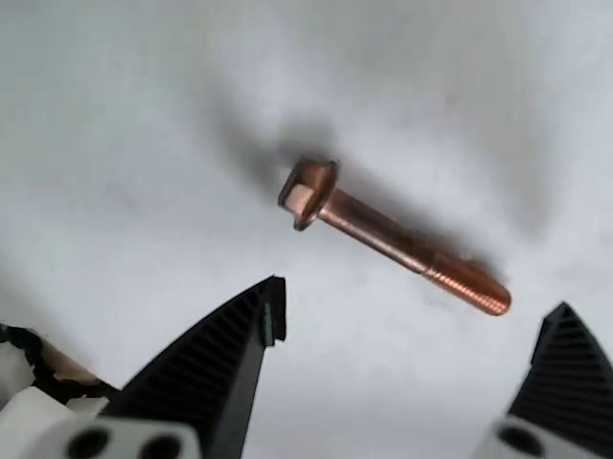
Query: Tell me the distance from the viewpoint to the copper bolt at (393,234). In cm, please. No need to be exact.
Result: 13 cm.
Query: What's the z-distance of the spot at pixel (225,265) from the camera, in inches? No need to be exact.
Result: 6 in.
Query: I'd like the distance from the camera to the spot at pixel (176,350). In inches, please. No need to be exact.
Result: 4 in.
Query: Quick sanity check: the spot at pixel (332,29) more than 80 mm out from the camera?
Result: Yep.
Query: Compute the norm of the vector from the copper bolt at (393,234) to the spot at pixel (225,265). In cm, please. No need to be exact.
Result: 7 cm.
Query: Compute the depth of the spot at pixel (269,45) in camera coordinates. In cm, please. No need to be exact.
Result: 11 cm.
